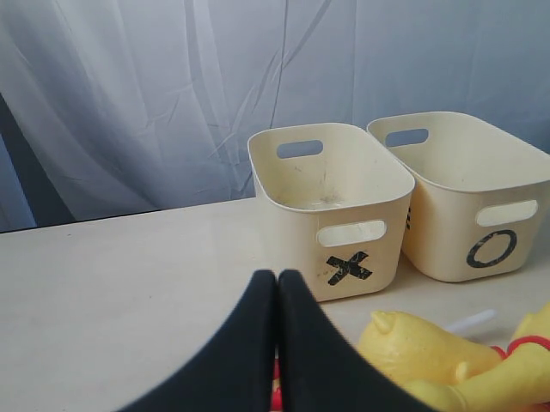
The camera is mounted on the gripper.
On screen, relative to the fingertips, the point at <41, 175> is higher.
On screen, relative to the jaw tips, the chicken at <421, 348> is lower.
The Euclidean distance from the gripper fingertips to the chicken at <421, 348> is 25.6cm.
